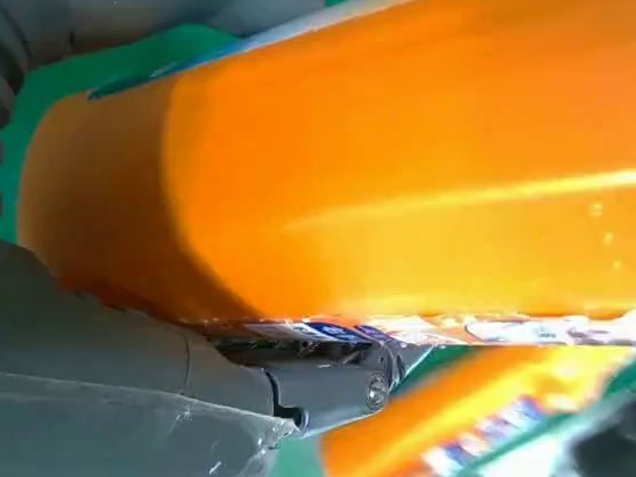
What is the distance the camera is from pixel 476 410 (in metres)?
0.374

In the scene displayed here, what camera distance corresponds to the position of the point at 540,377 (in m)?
0.363

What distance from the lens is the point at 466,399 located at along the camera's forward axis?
37.7 centimetres

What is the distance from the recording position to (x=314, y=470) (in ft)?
1.637

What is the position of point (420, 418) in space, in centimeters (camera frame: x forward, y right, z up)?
(38.3, 8.2, -14.2)

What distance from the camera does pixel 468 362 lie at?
39.0 cm

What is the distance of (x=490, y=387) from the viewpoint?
0.373 metres

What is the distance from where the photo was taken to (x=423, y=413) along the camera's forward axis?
38.3 cm

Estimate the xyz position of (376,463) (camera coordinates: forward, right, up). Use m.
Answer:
(0.385, 0.047, -0.179)

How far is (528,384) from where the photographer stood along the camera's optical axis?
366 millimetres

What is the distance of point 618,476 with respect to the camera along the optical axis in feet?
2.414

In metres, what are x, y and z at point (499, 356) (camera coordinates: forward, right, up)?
(0.378, 0.143, -0.092)
